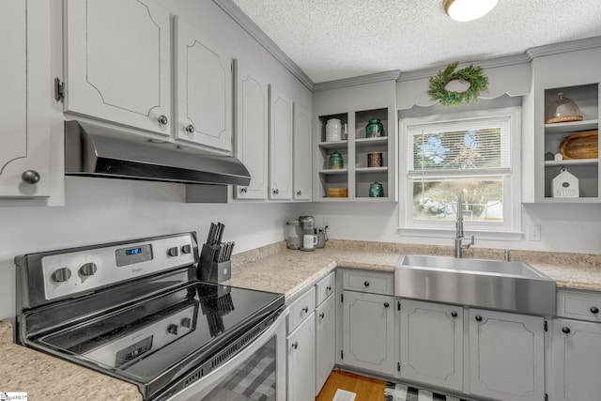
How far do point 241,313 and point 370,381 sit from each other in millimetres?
1561

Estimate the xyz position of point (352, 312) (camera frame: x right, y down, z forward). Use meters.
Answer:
(0.39, 0.84, 2.24)

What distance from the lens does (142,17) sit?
3.52ft

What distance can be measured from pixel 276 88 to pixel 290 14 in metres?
0.47

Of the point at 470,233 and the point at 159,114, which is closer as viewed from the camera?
the point at 159,114

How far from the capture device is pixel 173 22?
122cm

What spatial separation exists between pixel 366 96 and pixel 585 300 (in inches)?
79.9

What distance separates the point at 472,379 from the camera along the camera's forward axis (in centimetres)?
194

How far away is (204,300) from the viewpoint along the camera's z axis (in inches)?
52.5

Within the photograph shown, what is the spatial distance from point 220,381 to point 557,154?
8.27 ft

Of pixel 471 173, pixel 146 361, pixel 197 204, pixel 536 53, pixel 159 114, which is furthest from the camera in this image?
pixel 471 173

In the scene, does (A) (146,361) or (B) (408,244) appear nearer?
(A) (146,361)

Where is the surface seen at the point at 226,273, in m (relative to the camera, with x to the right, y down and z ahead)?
(-0.40, 0.40, 1.63)

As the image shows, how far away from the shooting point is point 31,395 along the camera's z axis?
65 cm

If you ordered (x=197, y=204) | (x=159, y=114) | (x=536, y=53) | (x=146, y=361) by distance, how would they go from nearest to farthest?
(x=146, y=361)
(x=159, y=114)
(x=197, y=204)
(x=536, y=53)

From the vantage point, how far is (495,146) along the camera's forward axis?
96.2 inches

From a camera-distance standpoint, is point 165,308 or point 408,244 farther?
point 408,244

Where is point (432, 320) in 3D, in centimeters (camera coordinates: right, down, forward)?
(90, 82, 202)

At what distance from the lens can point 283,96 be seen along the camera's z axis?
2.17 meters

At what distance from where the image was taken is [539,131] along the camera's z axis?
2.10 metres

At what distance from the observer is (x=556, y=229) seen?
87.4 inches

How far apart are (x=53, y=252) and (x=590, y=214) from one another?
3137 mm

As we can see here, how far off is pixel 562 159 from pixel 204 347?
2543 mm
